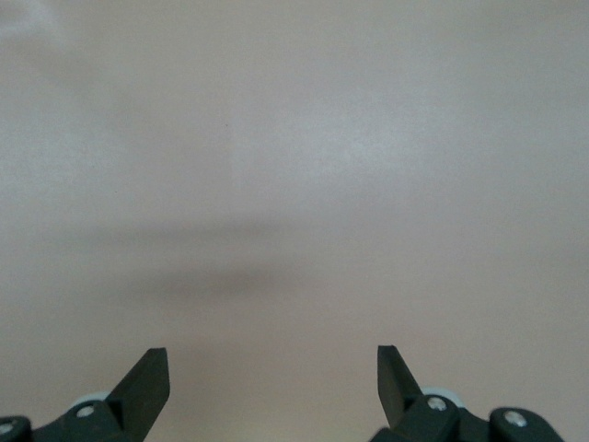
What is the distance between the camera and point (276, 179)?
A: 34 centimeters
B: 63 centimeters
B

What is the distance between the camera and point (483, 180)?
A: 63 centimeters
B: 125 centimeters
A

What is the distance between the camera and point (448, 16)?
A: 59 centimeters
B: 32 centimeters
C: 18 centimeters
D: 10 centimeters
A

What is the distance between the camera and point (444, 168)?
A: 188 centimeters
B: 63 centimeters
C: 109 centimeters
B

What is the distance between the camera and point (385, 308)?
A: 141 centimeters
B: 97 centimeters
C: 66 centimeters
C

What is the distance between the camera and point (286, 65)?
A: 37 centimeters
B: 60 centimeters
B

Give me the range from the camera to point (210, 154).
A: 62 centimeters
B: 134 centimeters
A

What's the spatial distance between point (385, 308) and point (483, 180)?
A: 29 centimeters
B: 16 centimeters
A

